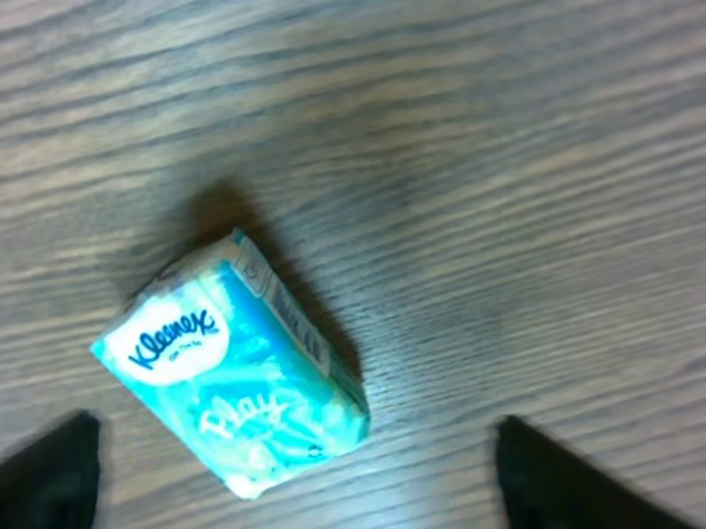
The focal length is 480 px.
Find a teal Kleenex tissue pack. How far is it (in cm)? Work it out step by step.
Location: (214, 350)
Edge pixels: (169, 428), (308, 322)
Apparent size = √((308 - 169)² + (428 - 322)²) = 175 px
Real size ≈ 5.1 cm
Distance from the camera = focal length × real size / apparent size = 480 × 5.1 / 175 = 14.0 cm
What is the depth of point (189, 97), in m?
0.130
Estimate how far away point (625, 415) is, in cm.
17.4
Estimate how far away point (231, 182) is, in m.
0.140
